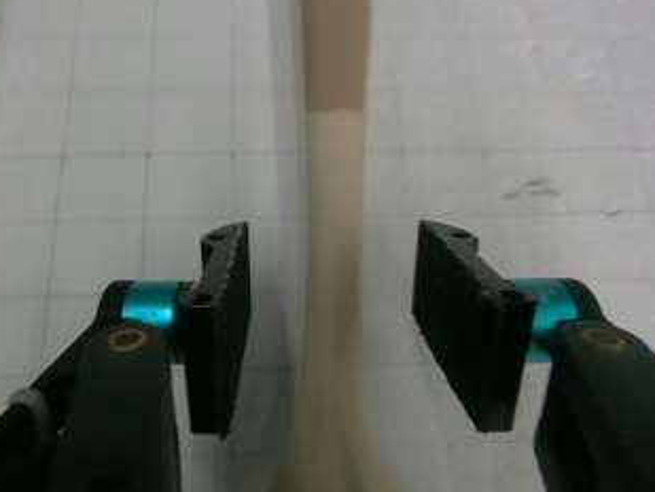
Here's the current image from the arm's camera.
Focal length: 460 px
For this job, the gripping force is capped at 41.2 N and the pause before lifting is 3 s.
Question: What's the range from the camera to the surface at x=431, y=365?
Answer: 12.1 centimetres, roughly.

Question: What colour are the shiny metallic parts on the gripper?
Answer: Teal blue

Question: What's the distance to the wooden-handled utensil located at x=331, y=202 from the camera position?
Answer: I'd say 12.8 centimetres.

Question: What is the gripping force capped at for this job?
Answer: The gripping force is capped at 41.2 N.

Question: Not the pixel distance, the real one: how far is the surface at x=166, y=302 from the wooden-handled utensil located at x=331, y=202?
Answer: Around 6.4 centimetres, point to point.

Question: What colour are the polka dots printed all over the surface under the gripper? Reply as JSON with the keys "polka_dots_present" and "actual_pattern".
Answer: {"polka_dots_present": false, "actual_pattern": "a grid of thin dark lines"}

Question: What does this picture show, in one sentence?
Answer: A long, thin object that looks like a utensil handle lies between the two open jaws of a gripper, on a pale surface.

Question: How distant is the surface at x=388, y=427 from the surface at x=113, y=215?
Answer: Close to 9.0 centimetres.

